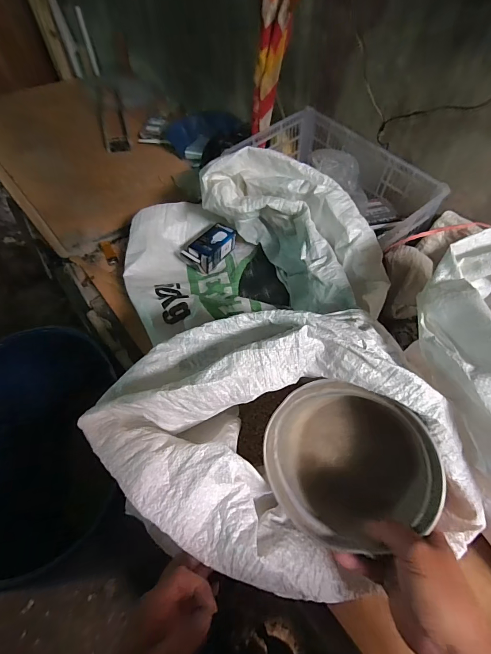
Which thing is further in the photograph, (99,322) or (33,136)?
(33,136)

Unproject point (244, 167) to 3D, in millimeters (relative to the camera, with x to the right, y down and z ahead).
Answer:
(-2, -317, 668)

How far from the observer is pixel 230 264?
777 mm

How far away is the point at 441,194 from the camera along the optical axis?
675mm

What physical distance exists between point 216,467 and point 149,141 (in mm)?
1217

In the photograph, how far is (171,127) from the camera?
1.190 meters

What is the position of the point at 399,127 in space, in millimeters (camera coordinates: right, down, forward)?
(325, -423, 709)

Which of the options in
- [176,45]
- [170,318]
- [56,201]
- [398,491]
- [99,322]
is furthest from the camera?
[176,45]

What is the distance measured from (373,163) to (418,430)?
66.0cm

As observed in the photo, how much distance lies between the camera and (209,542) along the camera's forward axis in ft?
1.140

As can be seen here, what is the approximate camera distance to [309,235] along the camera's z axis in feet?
1.905

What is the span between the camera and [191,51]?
3.590ft

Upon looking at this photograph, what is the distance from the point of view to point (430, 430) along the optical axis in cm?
32.3

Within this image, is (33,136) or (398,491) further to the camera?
(33,136)

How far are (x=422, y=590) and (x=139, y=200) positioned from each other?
106.7cm

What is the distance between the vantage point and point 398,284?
650 mm

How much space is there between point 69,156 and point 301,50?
2.681 feet

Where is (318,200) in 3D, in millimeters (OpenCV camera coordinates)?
(126, -218, 579)

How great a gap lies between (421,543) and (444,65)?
0.759 meters

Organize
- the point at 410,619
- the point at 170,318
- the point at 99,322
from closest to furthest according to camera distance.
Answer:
1. the point at 410,619
2. the point at 170,318
3. the point at 99,322

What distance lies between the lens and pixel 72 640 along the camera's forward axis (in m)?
1.045

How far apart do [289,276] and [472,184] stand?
15.66 inches

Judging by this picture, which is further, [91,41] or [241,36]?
[91,41]
